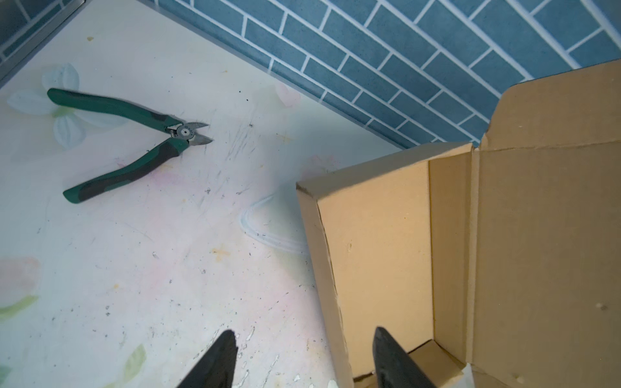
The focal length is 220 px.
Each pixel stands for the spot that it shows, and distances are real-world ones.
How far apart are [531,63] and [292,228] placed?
462 millimetres

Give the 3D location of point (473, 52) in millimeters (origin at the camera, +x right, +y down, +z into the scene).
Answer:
(283, -246, 359)

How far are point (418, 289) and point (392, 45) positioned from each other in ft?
1.227

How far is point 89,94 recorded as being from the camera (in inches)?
11.44

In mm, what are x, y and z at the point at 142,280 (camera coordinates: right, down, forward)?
(-186, 74, 253)

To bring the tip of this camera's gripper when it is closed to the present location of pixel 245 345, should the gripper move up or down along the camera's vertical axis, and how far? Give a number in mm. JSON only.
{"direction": "down", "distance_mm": 106}

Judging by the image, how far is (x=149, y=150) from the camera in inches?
11.07

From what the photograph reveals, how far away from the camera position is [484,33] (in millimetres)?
336

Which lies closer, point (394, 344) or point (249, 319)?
point (394, 344)

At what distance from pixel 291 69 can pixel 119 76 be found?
29.4cm

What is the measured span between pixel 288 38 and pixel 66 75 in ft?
1.096

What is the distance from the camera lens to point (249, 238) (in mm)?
316

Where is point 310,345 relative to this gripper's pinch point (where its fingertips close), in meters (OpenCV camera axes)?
(0.013, 0.124, 0.211)

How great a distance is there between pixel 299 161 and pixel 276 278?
19.3 centimetres

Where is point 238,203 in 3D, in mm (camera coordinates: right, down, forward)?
(-96, -11, 325)

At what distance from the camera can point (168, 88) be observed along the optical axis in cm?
33.7

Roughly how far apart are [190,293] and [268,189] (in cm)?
17.2

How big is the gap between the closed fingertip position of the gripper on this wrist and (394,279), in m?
0.187

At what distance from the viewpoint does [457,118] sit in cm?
46.4

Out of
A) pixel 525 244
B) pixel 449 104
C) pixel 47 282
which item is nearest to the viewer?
pixel 525 244

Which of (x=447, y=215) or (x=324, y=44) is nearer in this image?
(x=447, y=215)

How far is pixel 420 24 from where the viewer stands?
0.343 m

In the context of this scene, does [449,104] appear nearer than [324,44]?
No

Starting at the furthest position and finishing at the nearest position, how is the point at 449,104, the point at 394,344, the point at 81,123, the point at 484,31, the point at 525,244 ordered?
the point at 449,104 → the point at 484,31 → the point at 81,123 → the point at 525,244 → the point at 394,344

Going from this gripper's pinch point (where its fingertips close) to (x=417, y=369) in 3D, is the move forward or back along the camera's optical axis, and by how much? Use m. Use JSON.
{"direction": "back", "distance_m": 0.025}

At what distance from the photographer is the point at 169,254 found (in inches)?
10.70

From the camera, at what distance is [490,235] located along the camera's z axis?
196mm
